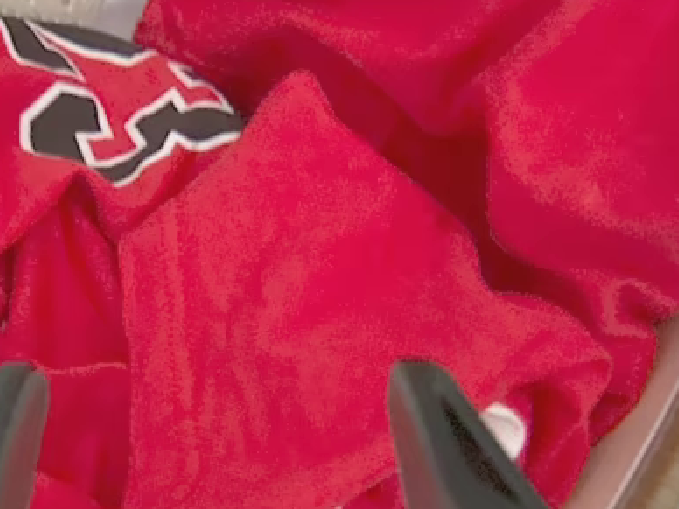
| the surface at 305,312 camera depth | 187 mm |
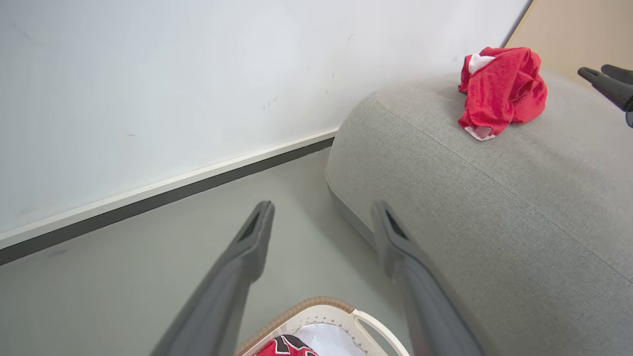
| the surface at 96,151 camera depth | 409 mm |
